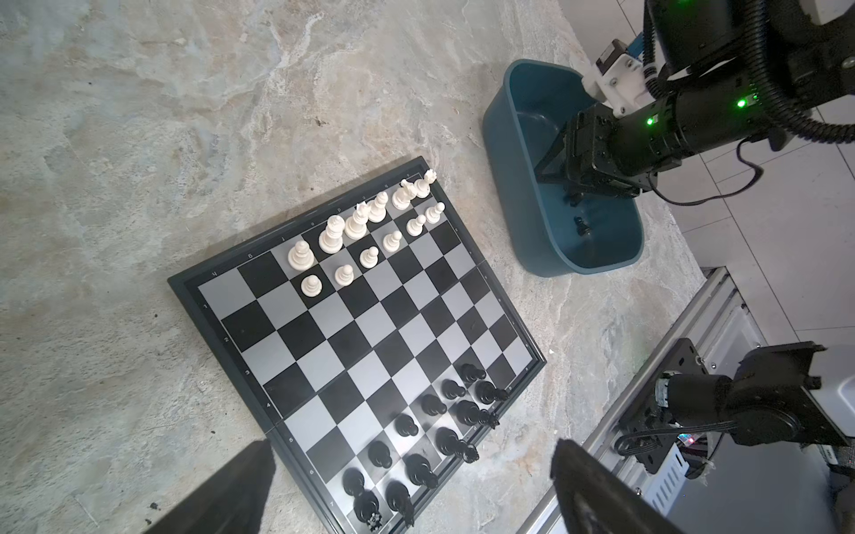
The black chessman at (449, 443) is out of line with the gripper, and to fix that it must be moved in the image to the left.
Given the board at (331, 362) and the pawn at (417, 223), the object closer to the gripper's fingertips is the board.
